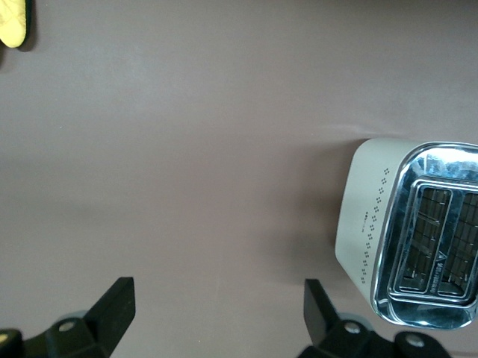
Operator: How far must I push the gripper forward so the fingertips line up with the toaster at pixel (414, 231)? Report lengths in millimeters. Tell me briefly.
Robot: Close to 214 millimeters.
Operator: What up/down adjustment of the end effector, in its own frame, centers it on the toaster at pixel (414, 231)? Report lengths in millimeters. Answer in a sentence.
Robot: Shift 34 millimeters down.
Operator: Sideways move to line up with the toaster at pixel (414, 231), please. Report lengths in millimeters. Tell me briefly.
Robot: Probably 245 millimeters right.
